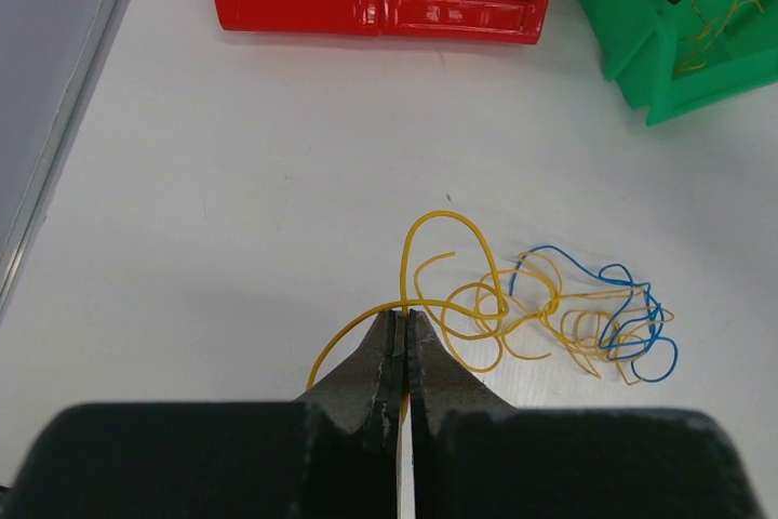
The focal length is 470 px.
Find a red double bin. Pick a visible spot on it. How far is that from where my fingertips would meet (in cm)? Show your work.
Where the fingertips would meet: pixel (406, 326), depth ~ 14.9 cm
Red double bin: pixel (496, 21), depth ~ 34.7 cm
Forward = object depth - fingertip depth = 34.7 - 14.9 = 19.8 cm
Right of the fingertips ~ 6.6 cm
Down from the fingertips ~ -20.4 cm
Total distance = sqrt(forward**2 + right**2 + down**2) = sqrt(19.8**2 + 6.6**2 + (-20.4)**2) = 29.2 cm
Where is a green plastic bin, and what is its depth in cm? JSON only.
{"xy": [671, 81], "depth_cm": 32.9}
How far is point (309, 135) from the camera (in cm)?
37.7
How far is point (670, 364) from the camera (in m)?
0.339
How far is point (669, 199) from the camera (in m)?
0.364
